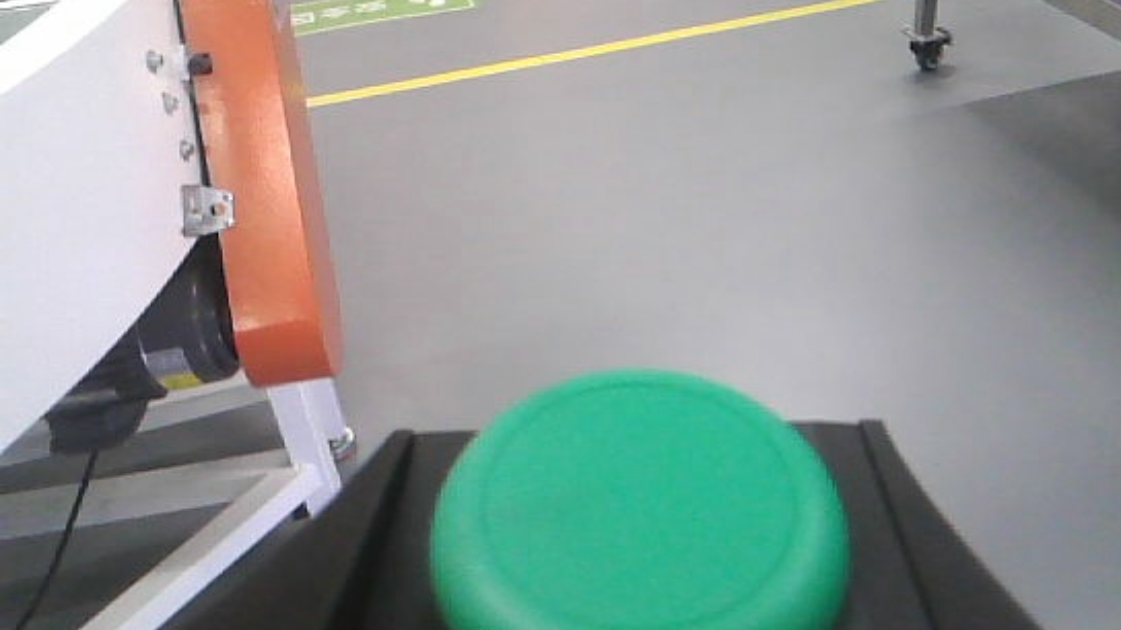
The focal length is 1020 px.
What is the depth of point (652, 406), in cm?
9.4
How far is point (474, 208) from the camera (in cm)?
212.9
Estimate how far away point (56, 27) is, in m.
0.822
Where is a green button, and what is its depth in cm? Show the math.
Pixel: (639, 540)
Opposite edges: (431, 548), (845, 548)
Span in pixels = 845 - 431 = 414 px
Physical span ≈ 3.3 cm
Depth = focal length × physical span / span in pixels = 1020 × 3.3 / 414 = 8.1 cm
